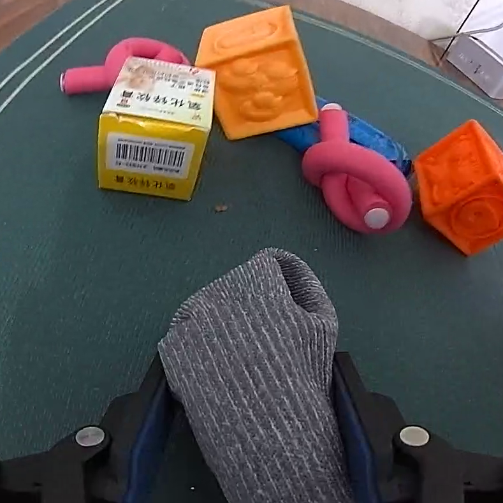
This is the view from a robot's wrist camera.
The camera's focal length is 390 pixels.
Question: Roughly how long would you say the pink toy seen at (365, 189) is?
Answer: Roughly 5.6 cm at its longest.

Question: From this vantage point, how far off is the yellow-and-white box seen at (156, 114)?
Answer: About 14.4 cm.

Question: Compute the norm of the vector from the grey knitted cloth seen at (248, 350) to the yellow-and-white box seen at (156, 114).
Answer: ~10.0 cm

